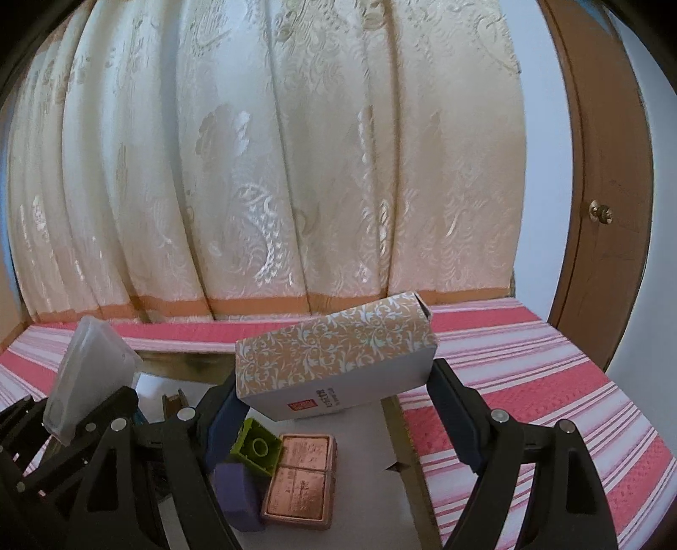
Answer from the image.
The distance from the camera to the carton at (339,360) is 3.5 in.
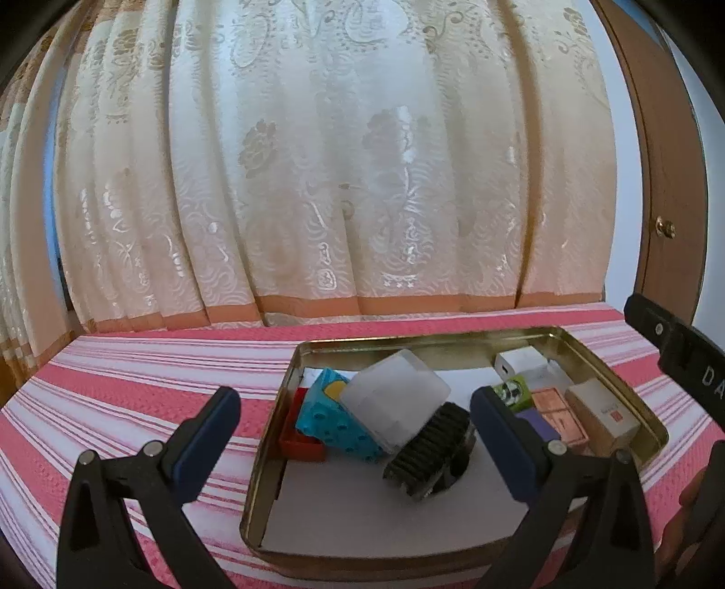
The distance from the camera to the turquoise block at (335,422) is 6.5 in.
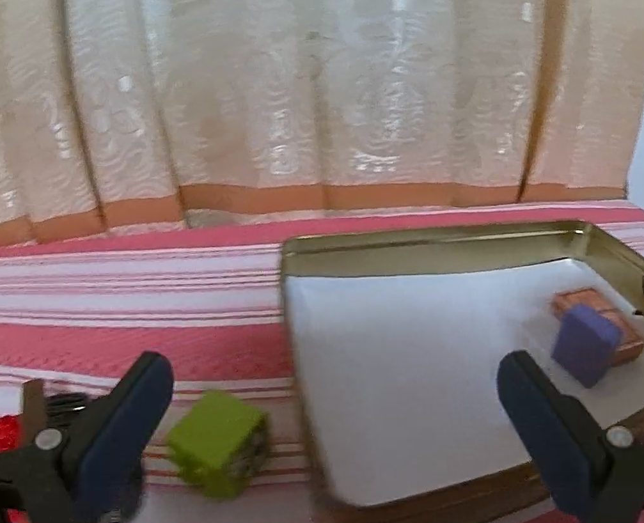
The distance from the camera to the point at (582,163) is 18.5 in.
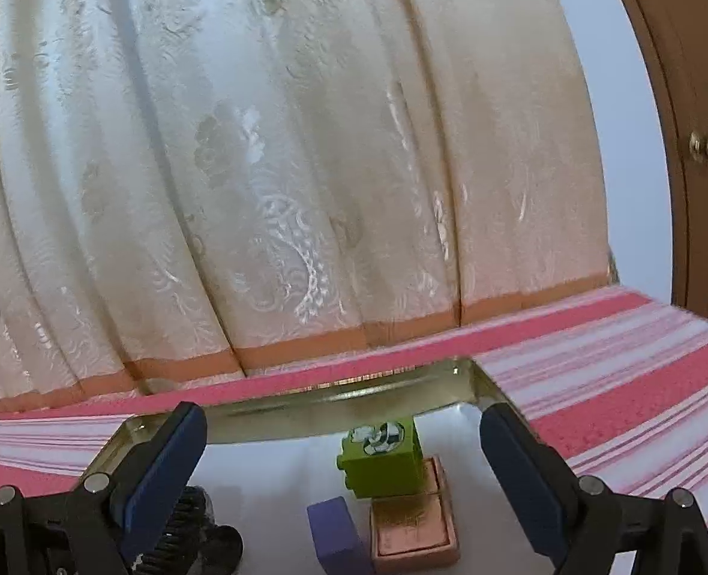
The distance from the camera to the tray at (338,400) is 10.7 in.
